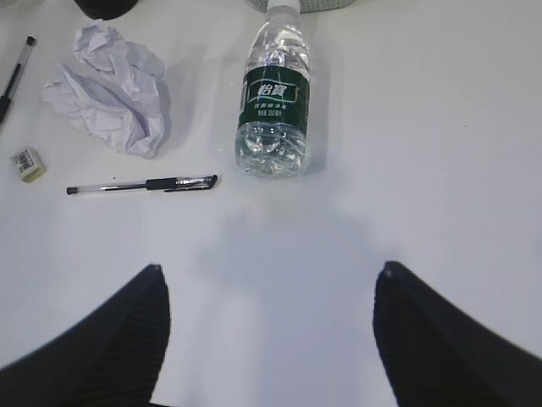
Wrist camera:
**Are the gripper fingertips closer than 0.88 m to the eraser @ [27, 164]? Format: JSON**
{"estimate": true}

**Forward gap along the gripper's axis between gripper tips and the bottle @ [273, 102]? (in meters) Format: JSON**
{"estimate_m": 0.239}

